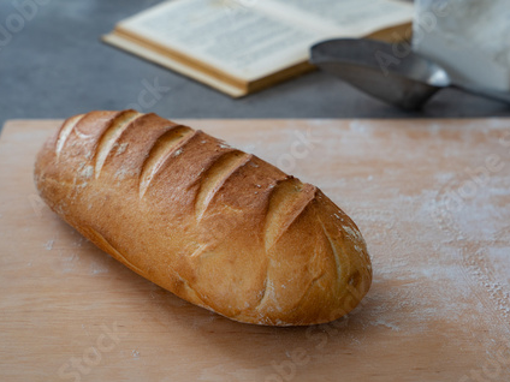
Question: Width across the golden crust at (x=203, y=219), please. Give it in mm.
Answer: 106 mm

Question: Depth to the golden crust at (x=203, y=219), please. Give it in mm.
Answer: 702 mm

